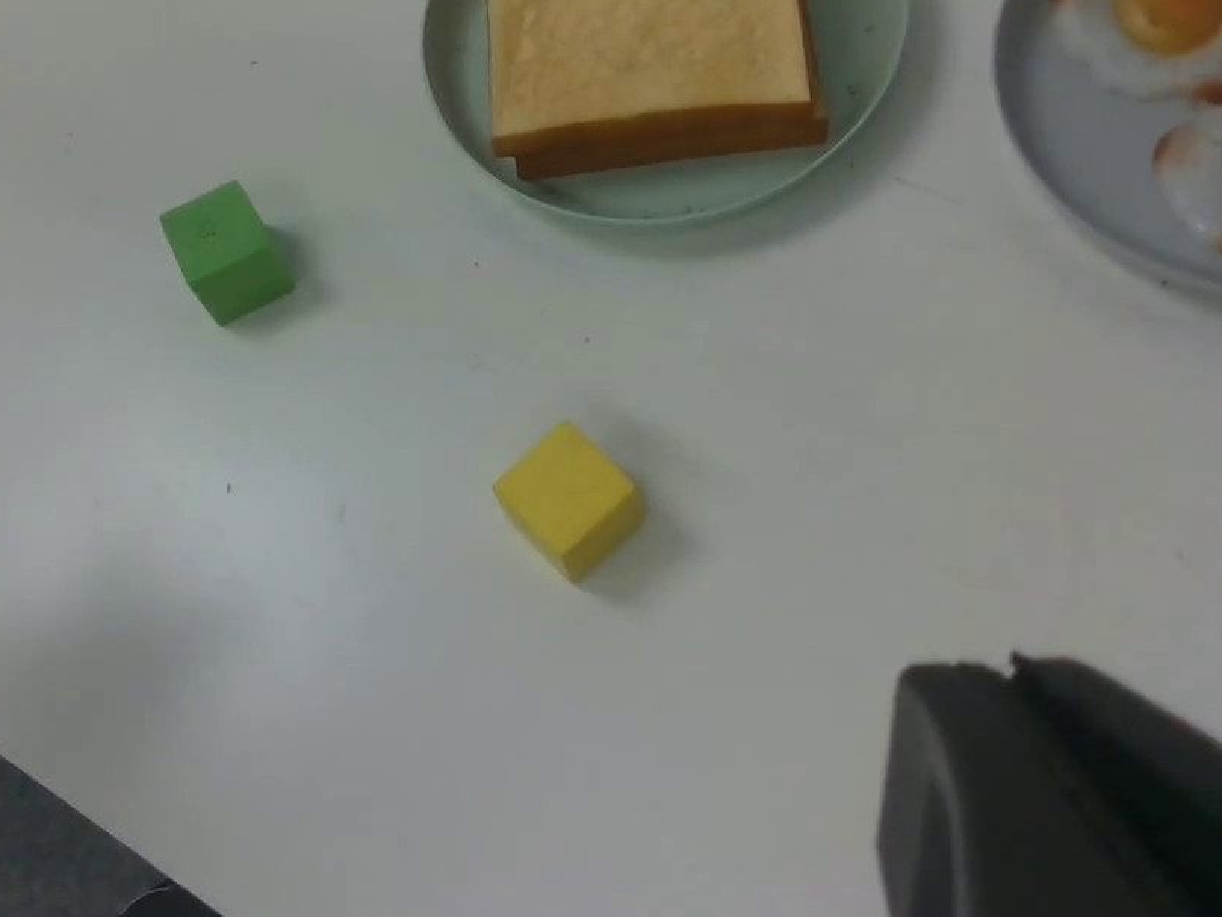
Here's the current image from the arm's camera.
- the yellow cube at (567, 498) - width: 45 mm
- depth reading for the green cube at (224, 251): 515 mm
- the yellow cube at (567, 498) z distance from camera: 455 mm
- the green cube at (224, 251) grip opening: 37 mm
